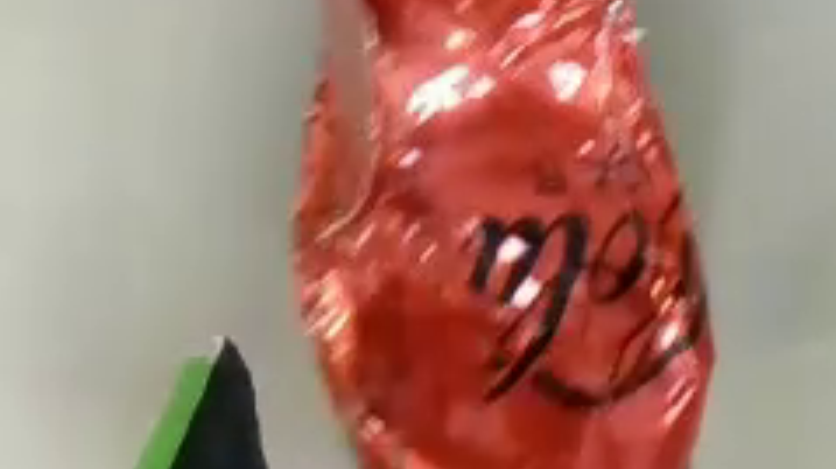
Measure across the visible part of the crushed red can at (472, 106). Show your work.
Actual size ≈ 4.4 cm
Endpoints: (309, 128), (645, 84)
Size in pixels = sqrt((645 - 309)^2 + (128 - 84)^2) = 339 px
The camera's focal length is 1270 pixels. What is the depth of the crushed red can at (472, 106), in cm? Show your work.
Depth = focal length * actual size / size in pixels = 1270 * 4.4 / 339 = 16.5 cm
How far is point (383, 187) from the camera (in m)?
0.152
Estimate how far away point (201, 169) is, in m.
0.203
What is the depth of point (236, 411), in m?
0.132
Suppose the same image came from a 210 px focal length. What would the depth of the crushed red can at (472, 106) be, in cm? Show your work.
Depth = focal length * actual size / size in pixels = 210 * 4.4 / 339 = 2.7 cm
